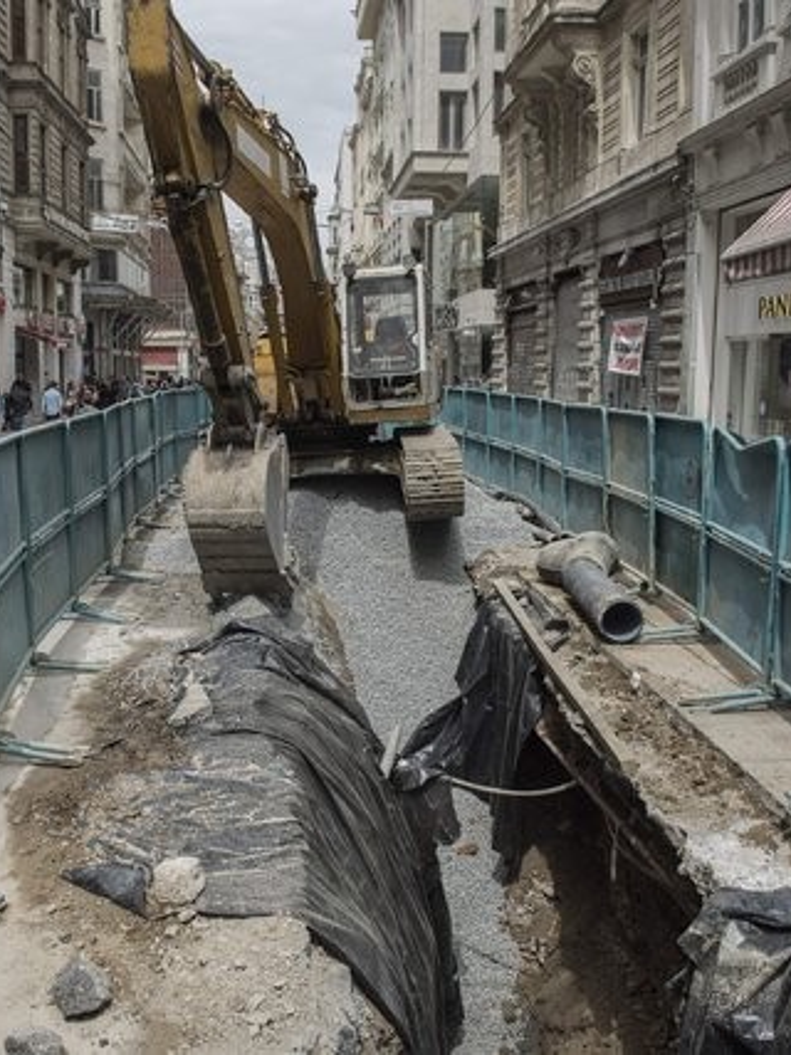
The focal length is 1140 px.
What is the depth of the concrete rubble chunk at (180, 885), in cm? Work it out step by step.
Endpoints: (177, 855), (177, 915)
Actual span ≈ 21.4 cm
Span in pixels = 915 − 855 = 60 px
Depth = focal length × actual span ÷ span in pixels = 1140 × 21.4 ÷ 60 = 406.6 cm
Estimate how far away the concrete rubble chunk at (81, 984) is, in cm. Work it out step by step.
Endpoints: (81, 956), (81, 1021)
Actual span ≈ 20.0 cm
Span in pixels = 1021 − 956 = 65 px
Depth = focal length × actual span ÷ span in pixels = 1140 × 20.0 ÷ 65 = 350.8 cm
